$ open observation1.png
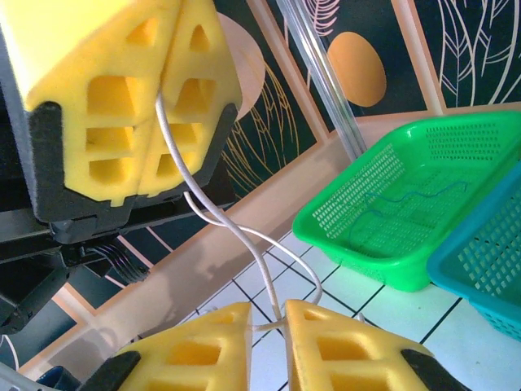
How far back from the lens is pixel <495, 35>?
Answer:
47.5 centimetres
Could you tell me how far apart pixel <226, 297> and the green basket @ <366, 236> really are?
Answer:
31.1 centimetres
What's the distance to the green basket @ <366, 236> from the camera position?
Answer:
59.8 centimetres
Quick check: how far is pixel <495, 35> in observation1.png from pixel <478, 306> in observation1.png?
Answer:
41.8 centimetres
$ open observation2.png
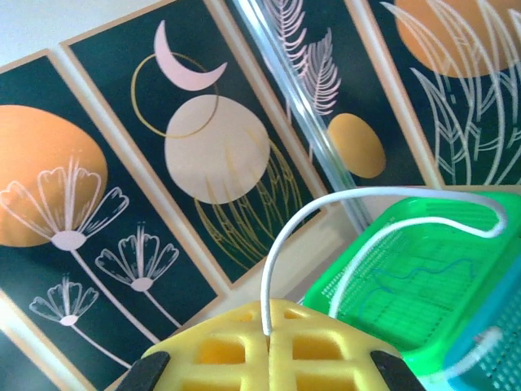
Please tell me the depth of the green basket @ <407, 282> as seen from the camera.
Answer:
62.3 centimetres
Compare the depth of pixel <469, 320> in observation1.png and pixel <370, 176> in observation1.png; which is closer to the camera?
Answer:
pixel <469, 320> in observation1.png
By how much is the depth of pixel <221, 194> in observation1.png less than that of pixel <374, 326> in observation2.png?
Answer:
43.8 centimetres
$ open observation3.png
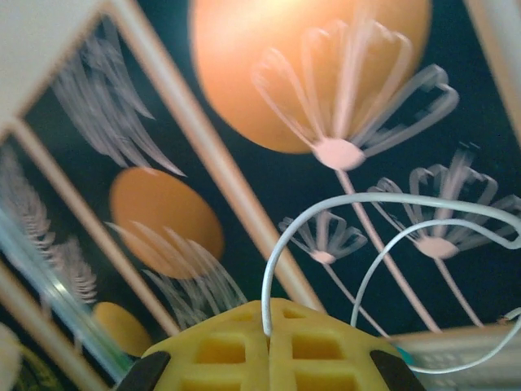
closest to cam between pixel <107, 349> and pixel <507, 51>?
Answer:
pixel <507, 51>
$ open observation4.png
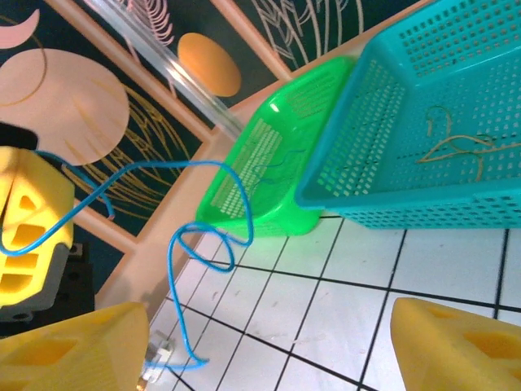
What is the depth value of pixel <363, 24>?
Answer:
53.4 centimetres
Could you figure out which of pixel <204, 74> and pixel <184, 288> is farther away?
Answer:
pixel <204, 74>
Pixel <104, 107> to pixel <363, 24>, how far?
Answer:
57.7 centimetres
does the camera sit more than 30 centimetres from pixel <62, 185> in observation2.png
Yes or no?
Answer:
yes
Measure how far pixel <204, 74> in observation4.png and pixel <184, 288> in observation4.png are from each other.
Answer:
52.5 centimetres
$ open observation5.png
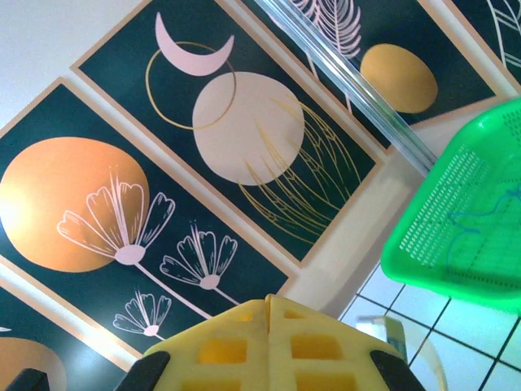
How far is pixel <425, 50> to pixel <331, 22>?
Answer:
20.3 centimetres
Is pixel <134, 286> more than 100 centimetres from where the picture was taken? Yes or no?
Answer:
no
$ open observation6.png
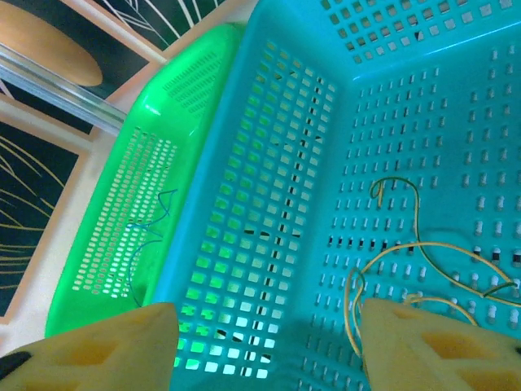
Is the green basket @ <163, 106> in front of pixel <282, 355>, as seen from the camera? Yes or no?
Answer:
no
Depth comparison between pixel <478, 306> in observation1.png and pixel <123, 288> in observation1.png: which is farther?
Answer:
pixel <123, 288> in observation1.png
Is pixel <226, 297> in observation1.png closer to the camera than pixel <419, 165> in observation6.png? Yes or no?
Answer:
no
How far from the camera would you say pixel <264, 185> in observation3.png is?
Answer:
45.4 centimetres
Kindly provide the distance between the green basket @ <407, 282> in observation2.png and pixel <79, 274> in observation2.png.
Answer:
65.0 centimetres
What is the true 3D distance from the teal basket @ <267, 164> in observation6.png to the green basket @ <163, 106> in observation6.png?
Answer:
29.7 centimetres
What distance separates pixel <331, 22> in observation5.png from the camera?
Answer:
67.5 centimetres
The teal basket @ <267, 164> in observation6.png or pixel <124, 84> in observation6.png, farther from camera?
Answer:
pixel <124, 84> in observation6.png
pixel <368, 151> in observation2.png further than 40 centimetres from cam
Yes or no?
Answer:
yes
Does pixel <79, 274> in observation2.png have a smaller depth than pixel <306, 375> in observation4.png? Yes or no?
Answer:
no
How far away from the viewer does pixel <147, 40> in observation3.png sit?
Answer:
42.2 centimetres
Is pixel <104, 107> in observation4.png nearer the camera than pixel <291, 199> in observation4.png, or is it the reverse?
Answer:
pixel <291, 199> in observation4.png
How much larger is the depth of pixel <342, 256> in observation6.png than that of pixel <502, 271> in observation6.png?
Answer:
7.2 centimetres
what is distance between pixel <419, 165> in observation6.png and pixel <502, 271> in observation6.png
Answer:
8.3 centimetres
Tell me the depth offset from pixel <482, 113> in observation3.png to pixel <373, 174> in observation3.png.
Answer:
6.9 centimetres
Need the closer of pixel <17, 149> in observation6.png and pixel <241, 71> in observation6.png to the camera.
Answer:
pixel <241, 71> in observation6.png
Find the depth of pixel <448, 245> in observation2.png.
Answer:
64.5 centimetres
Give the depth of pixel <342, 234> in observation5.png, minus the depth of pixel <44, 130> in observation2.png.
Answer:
15.7 centimetres
